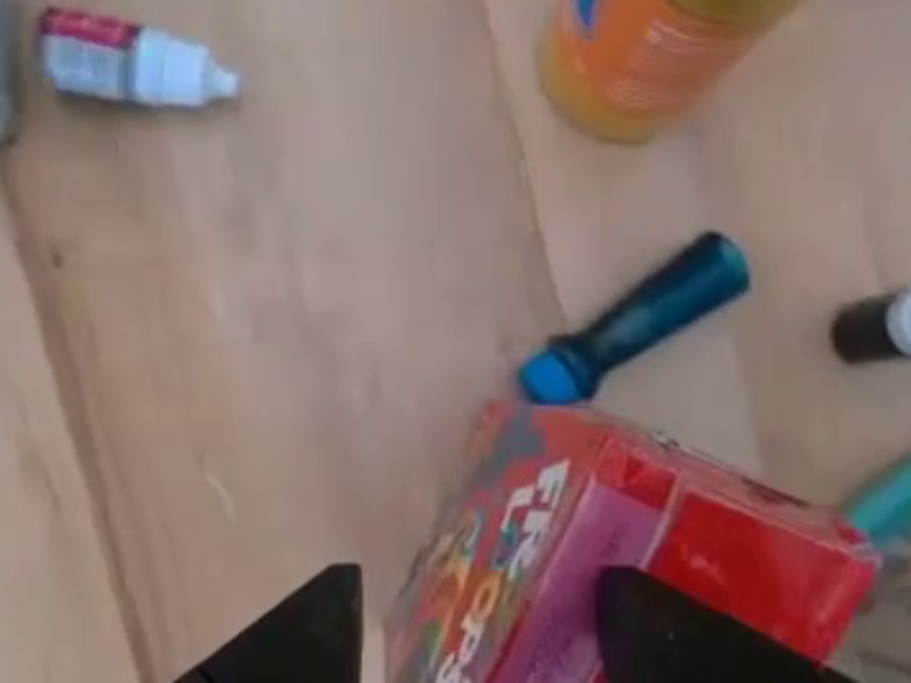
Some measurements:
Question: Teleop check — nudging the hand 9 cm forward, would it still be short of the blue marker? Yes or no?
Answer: Yes.

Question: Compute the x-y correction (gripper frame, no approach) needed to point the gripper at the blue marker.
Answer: Right by 6.7 cm; up by 2.7 cm.

